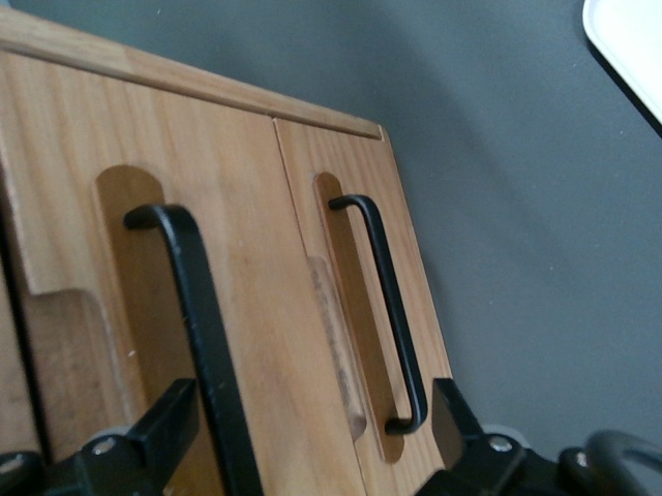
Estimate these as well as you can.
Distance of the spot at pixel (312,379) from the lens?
22.5 cm
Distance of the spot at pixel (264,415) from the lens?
19.3 cm
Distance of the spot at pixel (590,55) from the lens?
29.4 cm
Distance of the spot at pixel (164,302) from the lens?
16.5 cm
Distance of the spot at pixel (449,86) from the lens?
35.3 cm
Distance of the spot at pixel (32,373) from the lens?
12.8 cm
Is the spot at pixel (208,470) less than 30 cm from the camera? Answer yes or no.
yes
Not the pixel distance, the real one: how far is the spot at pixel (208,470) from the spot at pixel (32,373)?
7.3 cm
